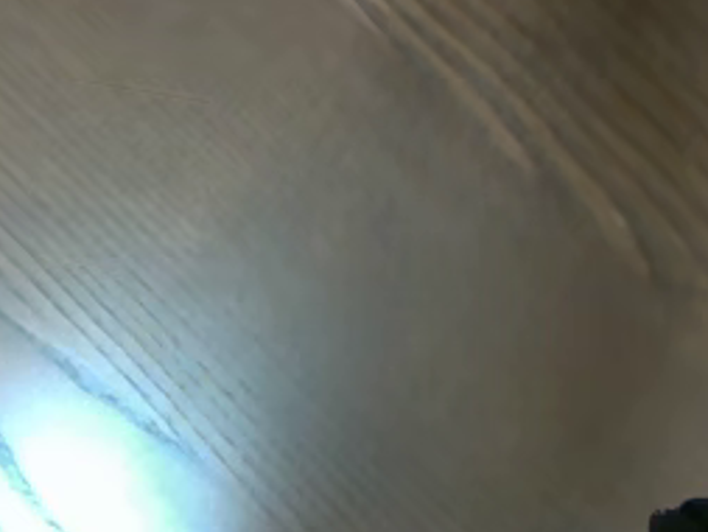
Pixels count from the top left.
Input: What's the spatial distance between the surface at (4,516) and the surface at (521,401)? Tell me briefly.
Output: Looks like 0.227 metres.
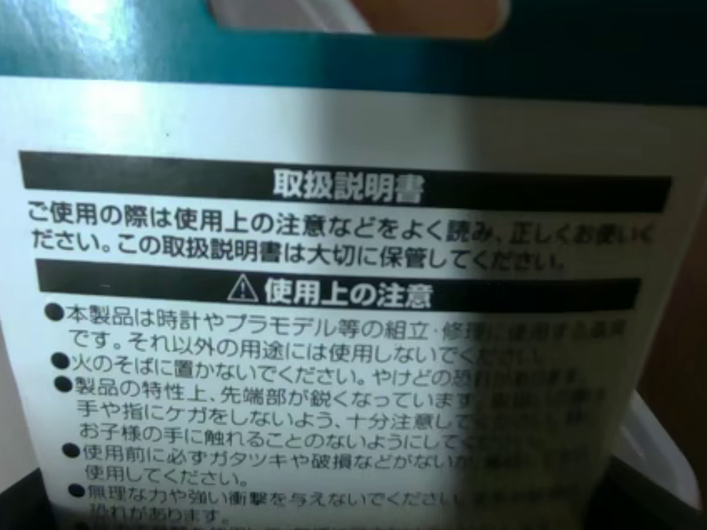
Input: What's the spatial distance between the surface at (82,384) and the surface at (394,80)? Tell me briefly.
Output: Looks like 0.047 metres.
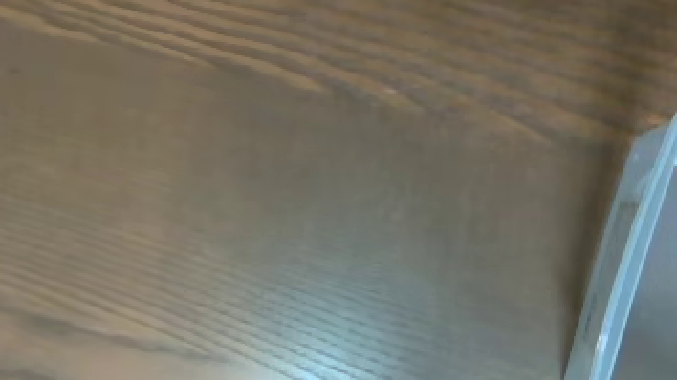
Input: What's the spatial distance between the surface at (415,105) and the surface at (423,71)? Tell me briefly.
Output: Looks like 0.021 metres.
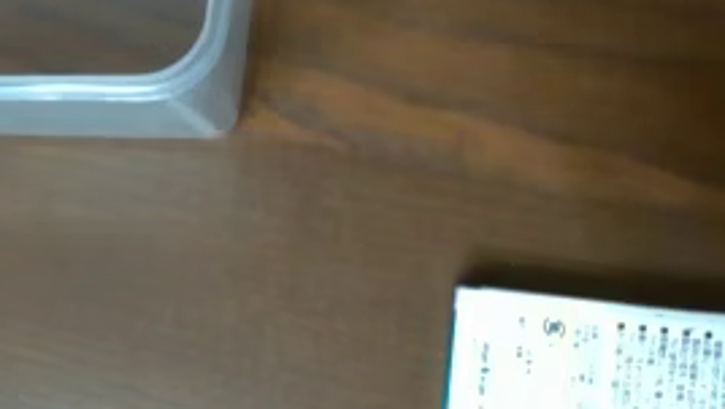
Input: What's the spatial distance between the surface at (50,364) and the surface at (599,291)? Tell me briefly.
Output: Looks like 0.188 metres.
